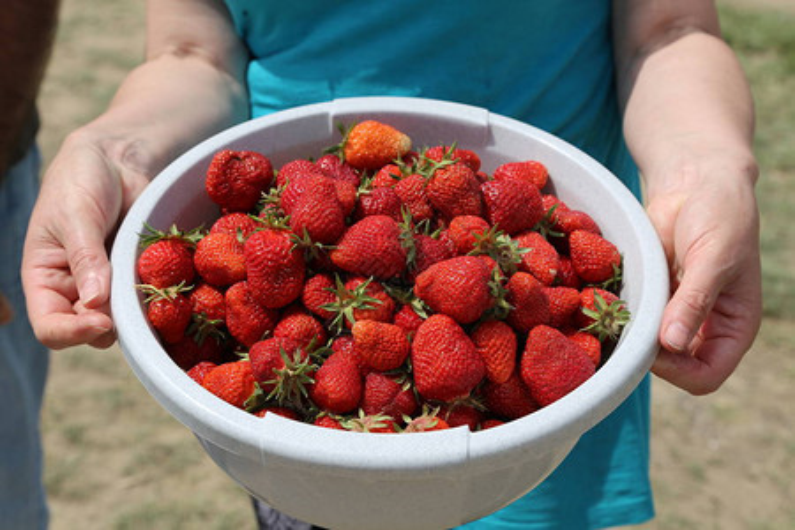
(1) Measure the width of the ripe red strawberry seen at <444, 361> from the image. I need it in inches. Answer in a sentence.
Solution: The ripe red strawberry seen at <444, 361> is approximately 1.3 inches in width.
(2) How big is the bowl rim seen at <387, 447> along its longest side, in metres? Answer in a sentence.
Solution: Taking its longest dimension, the bowl rim seen at <387, 447> measures about 0.261 metres.
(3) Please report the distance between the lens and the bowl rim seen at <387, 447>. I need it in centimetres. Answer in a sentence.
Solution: The z-distance from the camera to the bowl rim seen at <387, 447> is 59.9 centimetres.
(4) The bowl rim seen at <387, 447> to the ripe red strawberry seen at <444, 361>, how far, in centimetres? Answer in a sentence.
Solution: distance from the bowl rim seen at <387, 447> to the ripe red strawberry seen at <444, 361> is roughly 6.3 centimetres
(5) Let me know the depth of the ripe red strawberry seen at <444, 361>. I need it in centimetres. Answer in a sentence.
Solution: The distance between the lens and the ripe red strawberry seen at <444, 361> is 64.1 centimetres.
